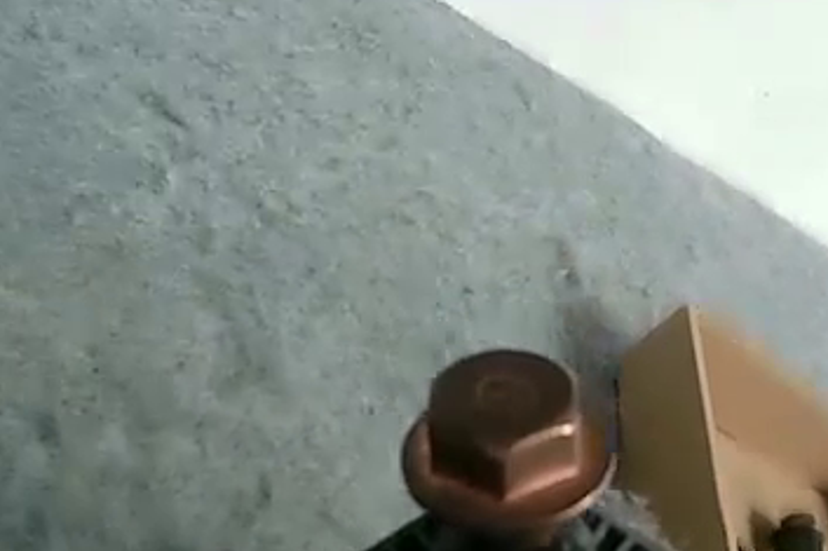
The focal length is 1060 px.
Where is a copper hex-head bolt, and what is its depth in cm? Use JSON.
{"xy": [505, 453], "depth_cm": 9.8}
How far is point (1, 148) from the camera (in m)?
0.251
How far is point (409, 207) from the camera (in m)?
0.362
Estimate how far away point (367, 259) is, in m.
0.328
